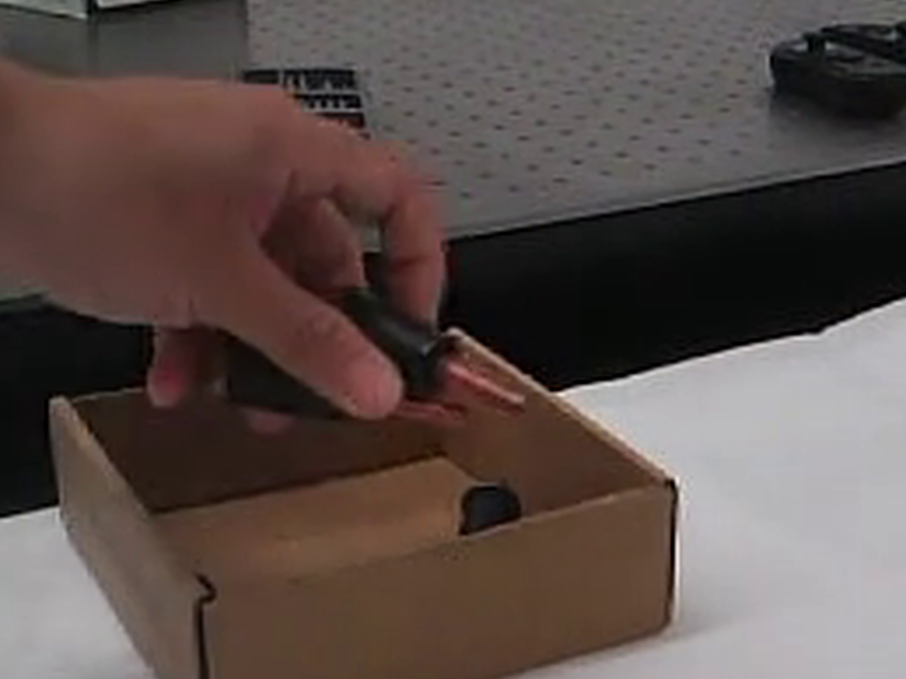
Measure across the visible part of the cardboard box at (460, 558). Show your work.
True size ≈ 17.9 cm
Opposite edges: (95, 577), (672, 547)
Apparent size = √((672 − 95)² + (577 − 547)²) = 578 px
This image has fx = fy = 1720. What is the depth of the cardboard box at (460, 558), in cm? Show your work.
Distance from the camera = focal length × true size ÷ apparent size = 1720 × 17.9 ÷ 578 = 53.3 cm
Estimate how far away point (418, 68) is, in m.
1.016
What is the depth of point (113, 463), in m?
0.582
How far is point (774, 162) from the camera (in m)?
0.825
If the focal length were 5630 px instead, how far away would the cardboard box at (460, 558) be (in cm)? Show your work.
Distance from the camera = focal length × true size ÷ apparent size = 5630 × 17.9 ÷ 578 = 174.4 cm
